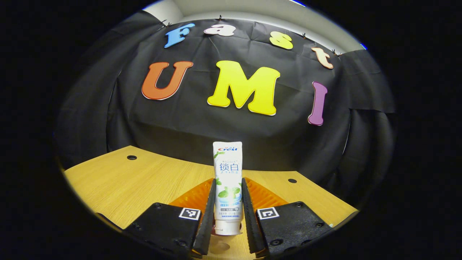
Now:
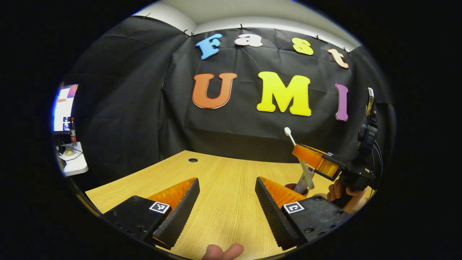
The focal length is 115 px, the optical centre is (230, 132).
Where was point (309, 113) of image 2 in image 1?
[273, 112]
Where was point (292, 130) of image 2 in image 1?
[248, 131]
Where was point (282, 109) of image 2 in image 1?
[238, 105]
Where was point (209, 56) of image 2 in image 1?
[172, 45]
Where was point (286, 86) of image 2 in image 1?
[247, 78]
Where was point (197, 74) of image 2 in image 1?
[154, 62]
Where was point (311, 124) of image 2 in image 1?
[275, 126]
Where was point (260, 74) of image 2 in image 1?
[218, 63]
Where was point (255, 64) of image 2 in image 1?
[217, 53]
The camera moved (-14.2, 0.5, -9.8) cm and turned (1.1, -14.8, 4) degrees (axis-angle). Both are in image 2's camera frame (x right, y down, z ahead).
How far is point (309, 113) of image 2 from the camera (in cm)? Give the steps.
In image 1: (273, 112)
Lens distortion: too large to triangulate
Depth by eye ≈ 59.7 cm
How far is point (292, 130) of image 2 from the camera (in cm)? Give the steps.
In image 1: (248, 131)
Lens distortion: too large to triangulate
Depth by eye ≈ 62.3 cm
